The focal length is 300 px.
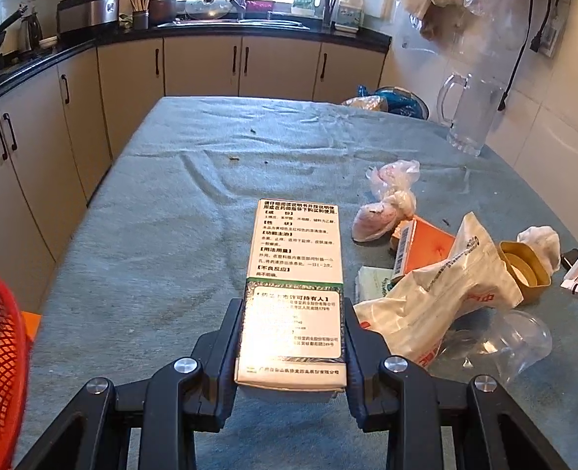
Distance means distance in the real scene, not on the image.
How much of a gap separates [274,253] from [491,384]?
8.3 cm

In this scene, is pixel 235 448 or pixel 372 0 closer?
pixel 235 448

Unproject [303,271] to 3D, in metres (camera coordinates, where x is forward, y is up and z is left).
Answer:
(0.103, -0.013, -0.005)

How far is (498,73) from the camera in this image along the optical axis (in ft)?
1.987

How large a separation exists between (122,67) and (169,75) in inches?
9.83

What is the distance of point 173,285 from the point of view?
0.699ft

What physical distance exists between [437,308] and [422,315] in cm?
1.2

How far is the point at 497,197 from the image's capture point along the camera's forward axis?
15.57 inches

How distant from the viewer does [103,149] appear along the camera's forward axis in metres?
1.343

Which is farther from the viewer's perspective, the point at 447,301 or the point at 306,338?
the point at 447,301

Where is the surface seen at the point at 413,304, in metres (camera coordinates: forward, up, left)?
(0.176, -0.044, -0.079)

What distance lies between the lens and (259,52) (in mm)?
1213

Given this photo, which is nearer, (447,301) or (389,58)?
(447,301)

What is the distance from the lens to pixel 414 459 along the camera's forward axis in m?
0.045

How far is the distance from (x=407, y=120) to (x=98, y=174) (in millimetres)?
1451

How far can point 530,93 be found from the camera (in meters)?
0.514

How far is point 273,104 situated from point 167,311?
1.436ft

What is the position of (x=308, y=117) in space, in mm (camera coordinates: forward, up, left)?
(488, 200, -33)

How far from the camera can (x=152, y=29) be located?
3.459 ft

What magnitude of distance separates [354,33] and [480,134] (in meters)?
1.406

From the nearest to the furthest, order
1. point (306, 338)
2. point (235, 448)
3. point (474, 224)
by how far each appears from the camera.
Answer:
point (306, 338), point (235, 448), point (474, 224)

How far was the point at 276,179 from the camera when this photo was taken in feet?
1.099

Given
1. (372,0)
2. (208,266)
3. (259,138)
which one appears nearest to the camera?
(208,266)
